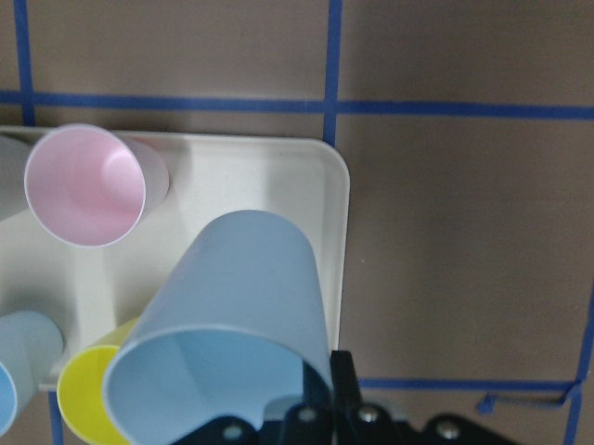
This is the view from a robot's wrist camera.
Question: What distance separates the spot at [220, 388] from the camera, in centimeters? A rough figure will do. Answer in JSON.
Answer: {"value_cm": 17}

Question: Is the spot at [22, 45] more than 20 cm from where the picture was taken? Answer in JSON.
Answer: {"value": true}

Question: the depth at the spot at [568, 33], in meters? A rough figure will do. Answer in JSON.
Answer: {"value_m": 0.33}

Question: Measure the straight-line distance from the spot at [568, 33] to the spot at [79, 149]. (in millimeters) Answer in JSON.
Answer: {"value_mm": 373}

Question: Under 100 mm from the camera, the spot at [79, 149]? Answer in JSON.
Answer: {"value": false}

